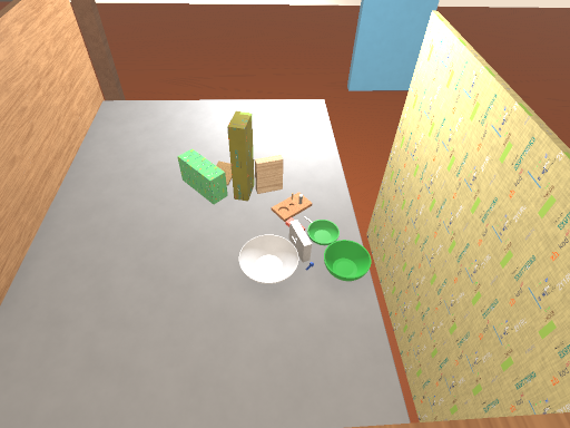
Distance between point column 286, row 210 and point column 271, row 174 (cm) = 11.1
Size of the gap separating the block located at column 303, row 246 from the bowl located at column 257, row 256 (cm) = 1.1
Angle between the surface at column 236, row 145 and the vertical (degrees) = 0
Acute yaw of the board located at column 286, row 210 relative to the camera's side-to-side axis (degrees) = 40
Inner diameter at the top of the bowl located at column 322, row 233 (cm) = 7.9
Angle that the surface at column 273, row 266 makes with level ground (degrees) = 0
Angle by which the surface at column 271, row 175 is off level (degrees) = 90
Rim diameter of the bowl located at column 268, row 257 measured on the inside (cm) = 14.1
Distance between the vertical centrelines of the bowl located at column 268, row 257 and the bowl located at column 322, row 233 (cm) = 17.2
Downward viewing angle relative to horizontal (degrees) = 47
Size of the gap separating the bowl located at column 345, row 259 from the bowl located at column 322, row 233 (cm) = 1.9
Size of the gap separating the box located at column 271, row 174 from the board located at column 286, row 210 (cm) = 4.6
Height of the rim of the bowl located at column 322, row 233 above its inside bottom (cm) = 2.1
